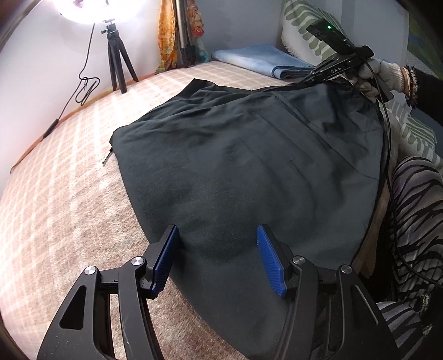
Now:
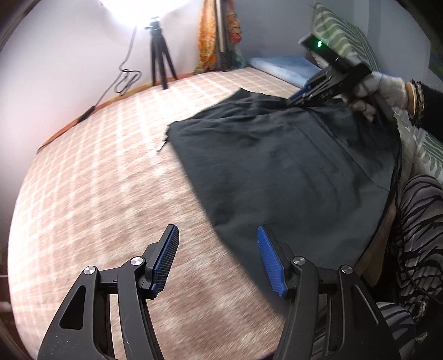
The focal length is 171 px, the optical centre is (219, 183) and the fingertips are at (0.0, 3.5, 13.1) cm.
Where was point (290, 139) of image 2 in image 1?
[251, 130]
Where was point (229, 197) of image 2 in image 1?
[170, 211]
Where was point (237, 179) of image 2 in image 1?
[181, 186]
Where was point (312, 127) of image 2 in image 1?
[279, 114]
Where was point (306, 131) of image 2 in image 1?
[270, 118]
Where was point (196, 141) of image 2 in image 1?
[139, 146]
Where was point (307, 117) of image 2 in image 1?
[273, 103]
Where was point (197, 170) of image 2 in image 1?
[137, 180]
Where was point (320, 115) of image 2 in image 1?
[288, 99]
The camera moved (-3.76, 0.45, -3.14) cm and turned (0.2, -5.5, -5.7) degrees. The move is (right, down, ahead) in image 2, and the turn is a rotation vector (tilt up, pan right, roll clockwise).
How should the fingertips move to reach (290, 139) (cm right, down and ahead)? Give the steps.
Match in image 1: (251, 130)
Lens distortion: too large to triangulate
Depth by eye ≈ 21.4 cm
Right of the camera ≈ 9.8 cm
Down from the camera ≈ -6.0 cm
Offset = (right, down, depth) − fingertips = (9.8, -6.0, 21.4) − (0.0, 3.5, 13.1) = (9.8, -9.5, 8.3) cm
Between the fingers? no
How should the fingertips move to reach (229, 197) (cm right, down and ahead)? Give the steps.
Match in image 1: (170, 211)
Lens distortion: small
With the camera's turn undone = (170, 211) rotated by (-0.2, 5.5, 5.7) degrees = (185, 207)
Parallax in x = 185 − 229 = -44 px
Pixels from centre = 185 − 219 = -34 px
Depth = (focal length × move right − pixels from centre × move ahead) ÷ parallax = (171 × (-3.76) − (-34) × (-3.14)) ÷ (-44) = (-642.96 − 106.76) ÷ (-44) = -749.72 ÷ (-44) = 17.0 cm
Right of the camera = (x − centre x) × depth ÷ focal length = (229 − 219) × 17.0 ÷ 171 = 1.0 cm
Down from the camera = (y − centre y) × depth ÷ focal length = (197 − 183) × 17.0 ÷ 171 = 1.4 cm
Offset = (right, down, depth) − fingertips = (1.0, 1.4, 17.0) − (0.0, 3.5, 13.1) = (1.0, -2.1, 3.9) cm
Between the fingers? no
